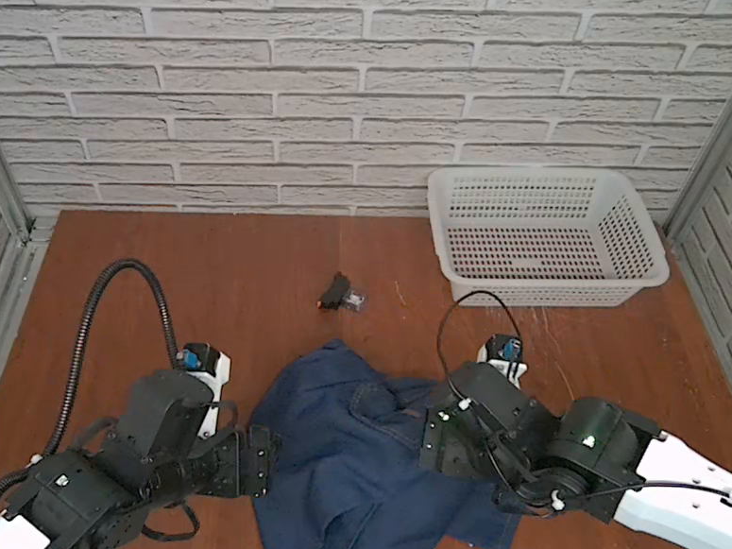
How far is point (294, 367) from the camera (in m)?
0.911
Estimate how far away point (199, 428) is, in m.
0.593
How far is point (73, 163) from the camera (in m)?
1.190
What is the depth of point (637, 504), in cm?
49.4
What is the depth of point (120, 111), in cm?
110.1
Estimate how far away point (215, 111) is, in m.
1.104
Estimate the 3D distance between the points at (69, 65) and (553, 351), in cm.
87.1
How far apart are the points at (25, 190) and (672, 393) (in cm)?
112.7
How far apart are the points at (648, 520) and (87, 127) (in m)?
0.983
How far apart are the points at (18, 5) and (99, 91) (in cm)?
16.3
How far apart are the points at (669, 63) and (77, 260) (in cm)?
100.9
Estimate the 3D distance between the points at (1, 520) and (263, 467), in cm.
24.9
